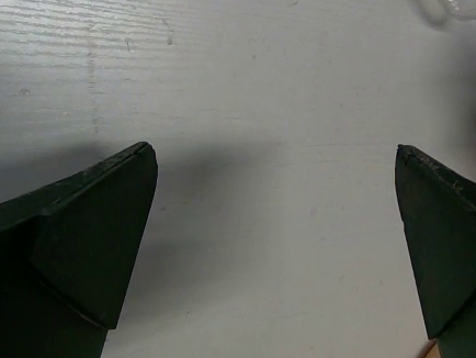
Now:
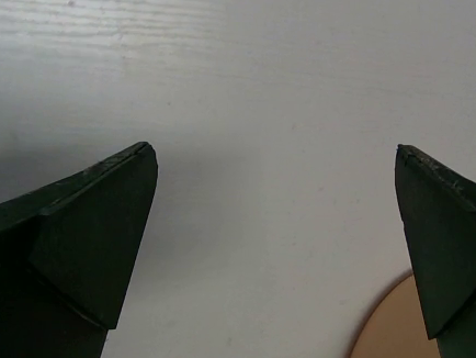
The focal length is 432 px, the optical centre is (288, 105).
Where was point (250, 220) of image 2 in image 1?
[261, 331]
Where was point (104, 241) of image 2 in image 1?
on the gripper
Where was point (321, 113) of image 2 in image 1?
[342, 189]
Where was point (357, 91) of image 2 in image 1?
[380, 157]
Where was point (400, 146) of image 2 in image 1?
on the gripper
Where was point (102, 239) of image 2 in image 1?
on the gripper
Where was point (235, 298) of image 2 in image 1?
out of view
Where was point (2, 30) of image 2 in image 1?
out of view
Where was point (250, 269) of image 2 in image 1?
out of view
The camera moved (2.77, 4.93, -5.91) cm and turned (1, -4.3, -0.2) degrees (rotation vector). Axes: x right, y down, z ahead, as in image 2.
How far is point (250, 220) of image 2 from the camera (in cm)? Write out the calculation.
Same point in image 1: (261, 331)
Lens distortion: small
Corrected for the turn = (261, 331) rotated by (-1, 4.3, 0.2) degrees = (293, 340)
Parallax in y = 340 - 220 = 120 px
Pixels from centre = 340 - 105 = 235 px
Depth = (focal length · move down - pixels from centre · move ahead) / parallax = (432 · 4.93 - 235 · (-5.91)) / 120 = (2129.76 - (-1388.85)) / 120 = 3518.61 / 120 = 29.3 cm
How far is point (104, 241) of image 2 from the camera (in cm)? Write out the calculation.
Same point in image 1: it moves with the camera, so can't triangulate
Depth by eye ≈ 10.9 cm
